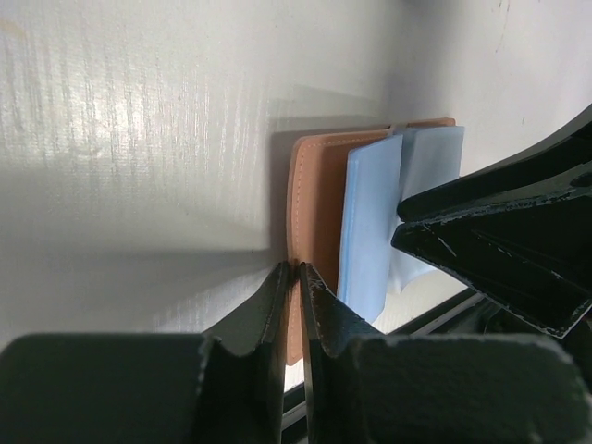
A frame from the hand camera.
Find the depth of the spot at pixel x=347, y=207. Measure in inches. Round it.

Around 6 inches

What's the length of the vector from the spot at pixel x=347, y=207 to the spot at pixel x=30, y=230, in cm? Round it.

Around 11 centimeters

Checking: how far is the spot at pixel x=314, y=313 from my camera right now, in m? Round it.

Around 0.09 meters

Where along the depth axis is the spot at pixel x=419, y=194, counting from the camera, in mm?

Around 183 millimeters

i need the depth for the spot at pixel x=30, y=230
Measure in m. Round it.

Around 0.09 meters

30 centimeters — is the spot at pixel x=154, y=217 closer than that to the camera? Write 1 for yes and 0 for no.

1

